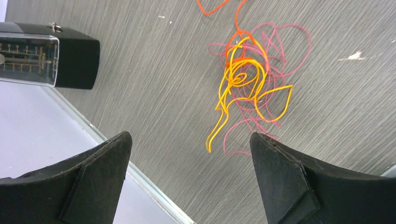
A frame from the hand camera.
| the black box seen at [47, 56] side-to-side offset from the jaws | 0.22 m to the left. |
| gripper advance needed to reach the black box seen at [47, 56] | 0.17 m. |
